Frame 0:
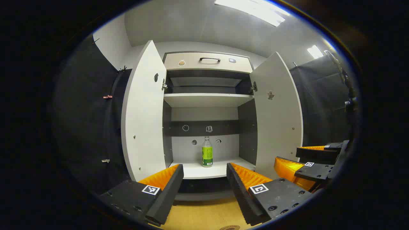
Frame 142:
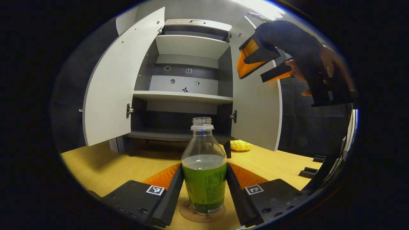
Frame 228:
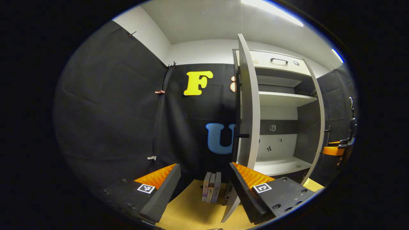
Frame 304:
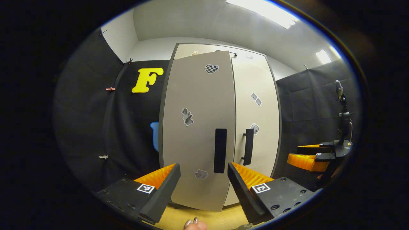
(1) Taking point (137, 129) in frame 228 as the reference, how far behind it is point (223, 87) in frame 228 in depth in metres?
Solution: 0.182
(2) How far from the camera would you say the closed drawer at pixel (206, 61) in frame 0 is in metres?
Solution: 0.502
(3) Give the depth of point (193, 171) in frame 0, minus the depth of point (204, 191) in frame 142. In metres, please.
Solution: 0.406
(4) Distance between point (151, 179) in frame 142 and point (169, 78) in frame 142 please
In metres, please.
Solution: 0.735
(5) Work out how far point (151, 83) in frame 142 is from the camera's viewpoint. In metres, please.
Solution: 0.643
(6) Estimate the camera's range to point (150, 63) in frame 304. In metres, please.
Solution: 0.790
